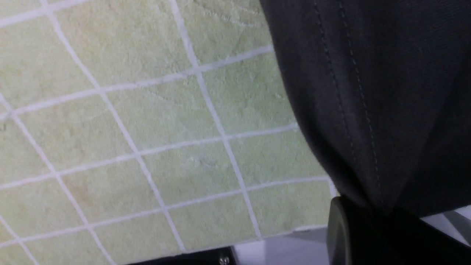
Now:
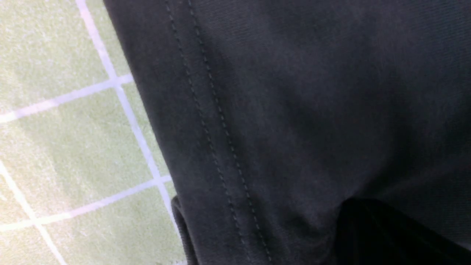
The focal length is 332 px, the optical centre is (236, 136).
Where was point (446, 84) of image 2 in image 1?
out of view
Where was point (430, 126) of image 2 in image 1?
out of view
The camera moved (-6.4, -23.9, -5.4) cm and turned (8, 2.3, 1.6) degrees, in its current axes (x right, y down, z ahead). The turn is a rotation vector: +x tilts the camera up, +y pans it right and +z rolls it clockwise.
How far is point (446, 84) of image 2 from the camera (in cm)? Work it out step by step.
Same point in image 1: out of view, so can't triangulate
Estimated depth ≈ 10.1 cm
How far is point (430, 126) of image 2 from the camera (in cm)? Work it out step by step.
Same point in image 1: out of view, so can't triangulate
Estimated depth ≈ 10.4 cm
